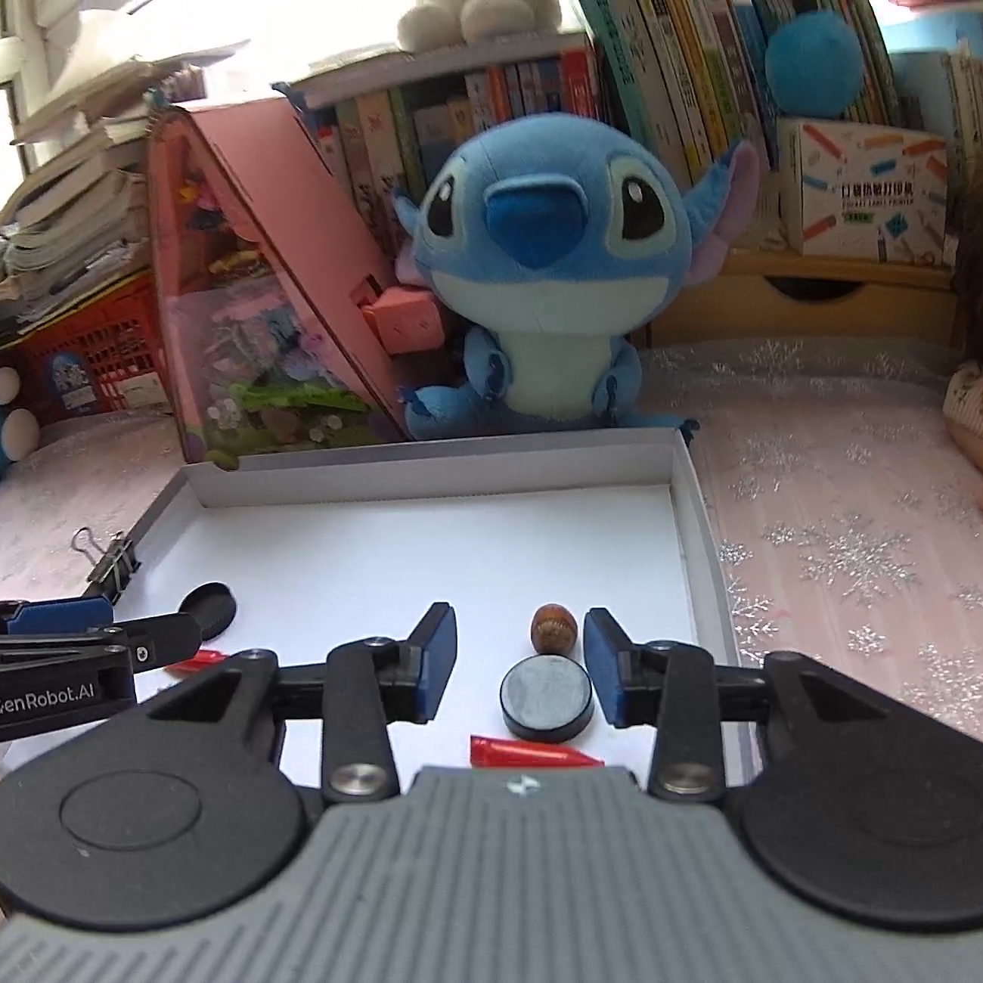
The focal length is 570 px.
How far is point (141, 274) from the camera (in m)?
0.36
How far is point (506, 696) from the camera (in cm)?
19.3
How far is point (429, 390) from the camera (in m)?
0.31
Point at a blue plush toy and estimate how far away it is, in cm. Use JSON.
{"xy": [547, 249], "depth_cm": 24.4}
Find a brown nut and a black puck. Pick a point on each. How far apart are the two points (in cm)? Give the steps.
Brown nut: pixel (554, 627), depth: about 20.8 cm
Black puck: pixel (547, 696), depth: about 19.1 cm
Gap across the image: about 2.2 cm
Depth gap = 20.8 - 19.1 = 1.7 cm
Straight-line distance = sqrt(gap across the image^2 + depth gap^2) = sqrt(2.2^2 + 1.7^2) = 2.8 cm
